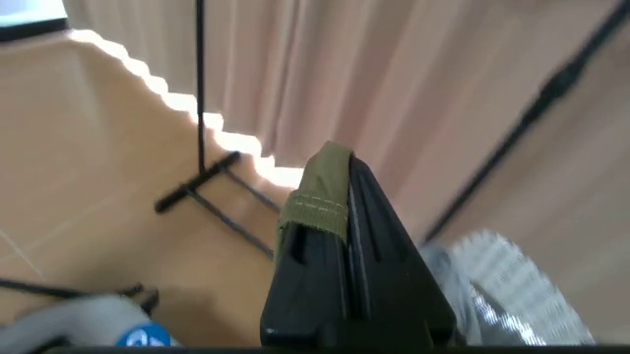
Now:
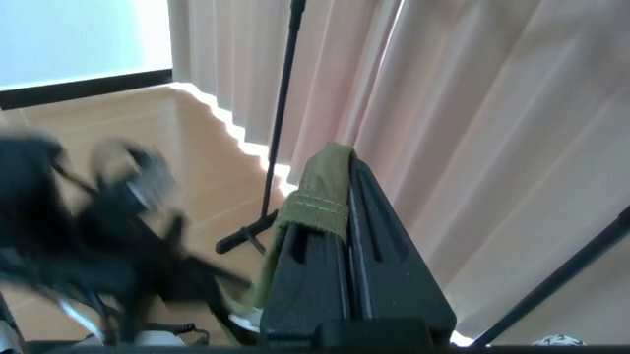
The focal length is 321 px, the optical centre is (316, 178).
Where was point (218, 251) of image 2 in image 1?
[156, 209]
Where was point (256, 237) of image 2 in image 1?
[196, 191]
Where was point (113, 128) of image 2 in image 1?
[4, 92]
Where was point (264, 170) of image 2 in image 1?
[195, 123]
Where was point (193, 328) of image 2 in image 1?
[141, 289]
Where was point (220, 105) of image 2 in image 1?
[131, 55]
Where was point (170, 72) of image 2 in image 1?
[65, 20]
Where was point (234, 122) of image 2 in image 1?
[152, 74]
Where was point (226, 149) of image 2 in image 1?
[150, 106]
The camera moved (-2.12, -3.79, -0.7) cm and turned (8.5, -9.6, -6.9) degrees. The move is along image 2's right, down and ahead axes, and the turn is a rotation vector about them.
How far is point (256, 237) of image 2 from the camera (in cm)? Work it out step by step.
Same point in image 1: (196, 191)
Lens distortion: small
Corrected for the turn = (196, 191) rotated by (-8.5, 9.6, 6.9) degrees = (250, 227)
Parallax in y = 227 - 237 = -10 px
Pixels from centre = 227 - 178 = 49 px
Depth = (focal length * move down - pixels from centre * move ahead) / parallax = (321 * (-3.79) - 49 * (-0.7)) / (-10) = (-1216.59 - (-34.3)) / (-10) = -1182.29 / (-10) = 118.2 cm
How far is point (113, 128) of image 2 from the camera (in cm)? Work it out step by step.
Same point in image 1: (4, 92)
Lens distortion: too large to triangulate
Depth by eye ~ 153.6 cm
